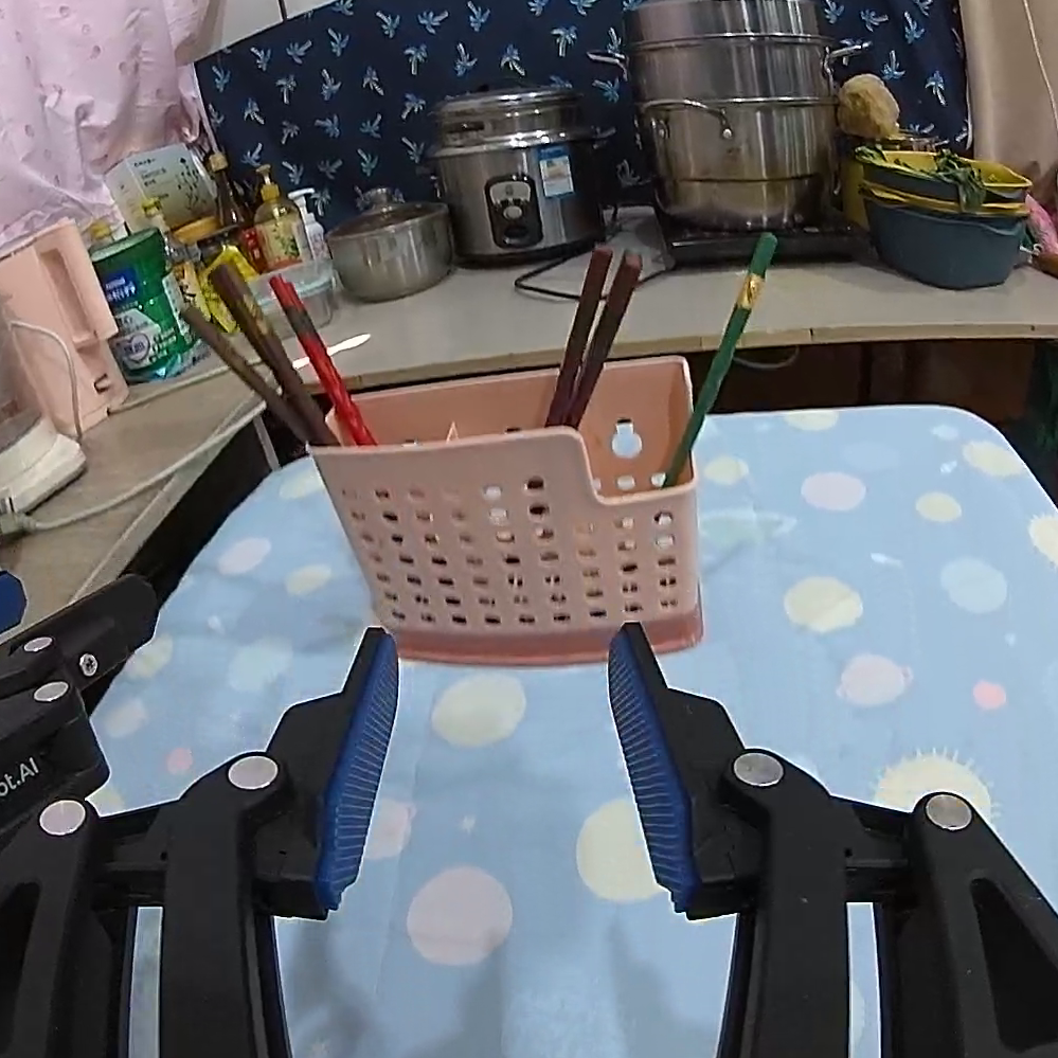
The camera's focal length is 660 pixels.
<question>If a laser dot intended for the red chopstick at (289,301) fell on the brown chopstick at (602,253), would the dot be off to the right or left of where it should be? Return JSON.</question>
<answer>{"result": "right"}</answer>
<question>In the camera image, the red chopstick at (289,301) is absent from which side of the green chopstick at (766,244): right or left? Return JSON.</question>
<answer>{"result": "right"}</answer>
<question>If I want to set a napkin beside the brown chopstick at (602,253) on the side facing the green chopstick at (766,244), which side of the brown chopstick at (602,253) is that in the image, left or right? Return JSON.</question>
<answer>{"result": "right"}</answer>
